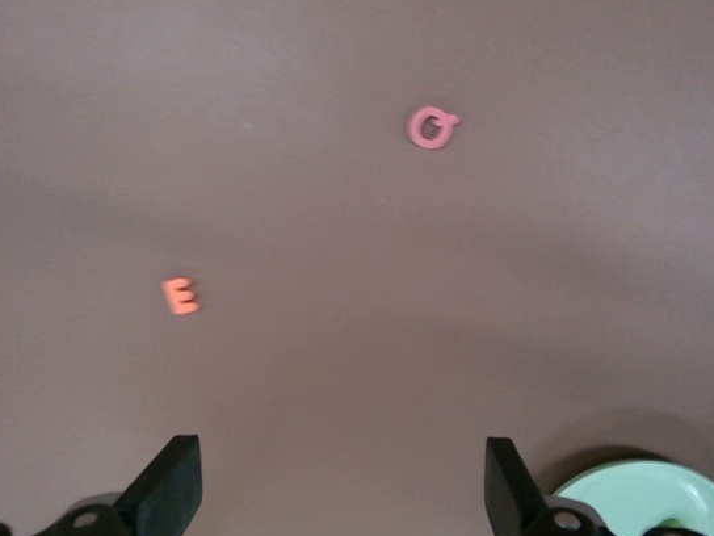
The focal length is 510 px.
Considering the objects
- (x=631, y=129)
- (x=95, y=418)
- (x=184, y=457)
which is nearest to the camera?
(x=184, y=457)

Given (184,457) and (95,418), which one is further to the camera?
(95,418)

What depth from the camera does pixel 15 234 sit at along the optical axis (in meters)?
0.462

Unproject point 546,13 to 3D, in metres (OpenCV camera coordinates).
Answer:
(0.146, -0.196, 0.387)

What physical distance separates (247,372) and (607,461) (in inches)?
13.97

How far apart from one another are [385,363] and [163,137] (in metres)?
0.275

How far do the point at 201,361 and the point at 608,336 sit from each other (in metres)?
0.374

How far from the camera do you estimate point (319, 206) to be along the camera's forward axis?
1.432ft

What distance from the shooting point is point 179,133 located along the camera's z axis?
429mm

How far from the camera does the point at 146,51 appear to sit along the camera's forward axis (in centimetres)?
41.5

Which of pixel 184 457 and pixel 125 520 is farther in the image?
pixel 184 457

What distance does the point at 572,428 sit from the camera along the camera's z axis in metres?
0.471

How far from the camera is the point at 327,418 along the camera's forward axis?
19.09 inches

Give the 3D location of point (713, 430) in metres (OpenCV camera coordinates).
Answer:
(0.335, 0.153, 0.461)

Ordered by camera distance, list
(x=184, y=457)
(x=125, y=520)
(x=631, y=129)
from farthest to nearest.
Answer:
(x=631, y=129) → (x=184, y=457) → (x=125, y=520)

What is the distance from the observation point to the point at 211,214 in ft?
1.460

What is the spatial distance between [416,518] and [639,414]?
0.239 metres

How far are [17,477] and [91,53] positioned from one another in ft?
1.394

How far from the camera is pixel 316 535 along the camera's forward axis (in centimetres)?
51.9

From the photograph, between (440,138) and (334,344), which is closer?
(440,138)

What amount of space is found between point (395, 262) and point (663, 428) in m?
0.300

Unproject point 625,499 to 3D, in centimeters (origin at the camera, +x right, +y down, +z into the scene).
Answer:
(26.2, 22.6, 48.1)

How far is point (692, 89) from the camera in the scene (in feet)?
1.287
